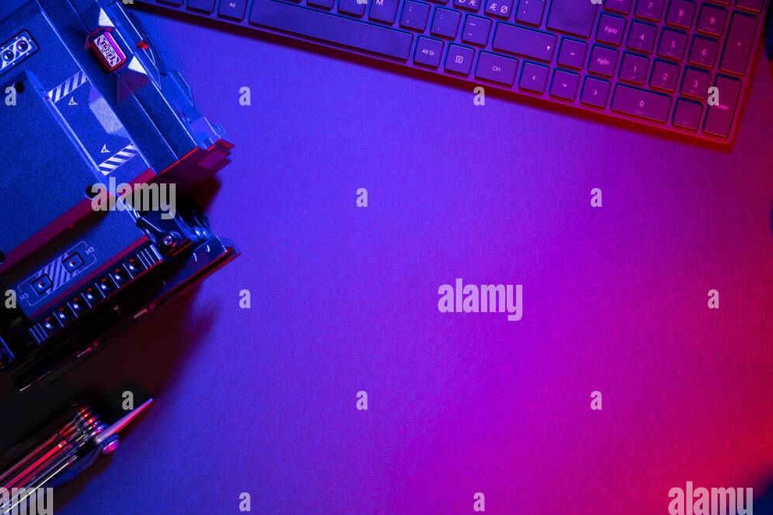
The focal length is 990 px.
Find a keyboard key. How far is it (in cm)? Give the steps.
Location: (331, 27)
Endpoints: (252, 9), (408, 47)
Span in pixels = √((408 - 252)² + (47 - 9)²) = 161 px
Real span ≈ 9.4 cm
Distance = focal length · real span / span in pixels = 990 · 9.4 / 161 = 57.8 cm
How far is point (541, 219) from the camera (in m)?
0.60
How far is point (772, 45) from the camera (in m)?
0.59
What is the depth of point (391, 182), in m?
0.60
